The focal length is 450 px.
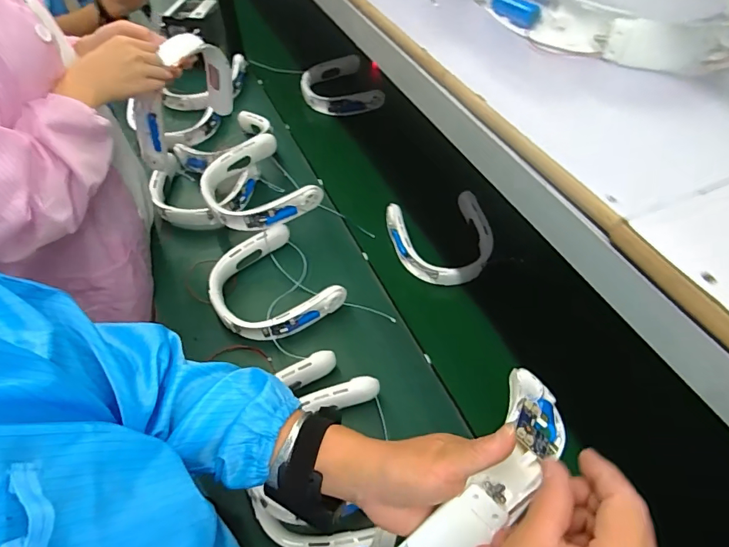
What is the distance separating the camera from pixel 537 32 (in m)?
0.47

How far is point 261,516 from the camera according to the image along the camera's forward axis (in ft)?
1.93

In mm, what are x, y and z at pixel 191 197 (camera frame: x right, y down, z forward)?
(-392, -173, 1017)

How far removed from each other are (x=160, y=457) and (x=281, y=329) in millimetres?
469

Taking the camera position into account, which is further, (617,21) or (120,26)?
(120,26)

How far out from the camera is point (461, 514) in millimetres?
323

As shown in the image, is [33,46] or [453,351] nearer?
[33,46]

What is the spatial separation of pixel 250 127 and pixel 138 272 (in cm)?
50.7

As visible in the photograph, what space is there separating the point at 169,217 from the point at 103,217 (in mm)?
256

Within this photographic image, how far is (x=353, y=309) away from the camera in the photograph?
827mm

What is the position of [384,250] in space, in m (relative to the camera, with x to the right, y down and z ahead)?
(0.044, -0.050, 0.961)

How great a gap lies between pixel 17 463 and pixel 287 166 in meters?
0.92

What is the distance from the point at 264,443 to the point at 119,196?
1.762 ft

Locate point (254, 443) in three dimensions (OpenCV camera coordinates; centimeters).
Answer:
(-8.9, 13.7, 36.2)

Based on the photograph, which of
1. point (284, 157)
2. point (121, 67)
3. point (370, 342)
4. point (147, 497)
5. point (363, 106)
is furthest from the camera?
point (363, 106)

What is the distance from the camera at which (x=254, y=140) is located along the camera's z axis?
972 millimetres

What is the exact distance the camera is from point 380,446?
1.141ft

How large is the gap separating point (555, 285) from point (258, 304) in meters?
0.57

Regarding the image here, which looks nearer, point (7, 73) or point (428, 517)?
point (428, 517)

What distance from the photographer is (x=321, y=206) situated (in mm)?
994

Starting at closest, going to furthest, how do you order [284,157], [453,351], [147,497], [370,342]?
[147,497]
[370,342]
[453,351]
[284,157]

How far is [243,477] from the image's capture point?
366mm

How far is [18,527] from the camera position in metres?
0.20
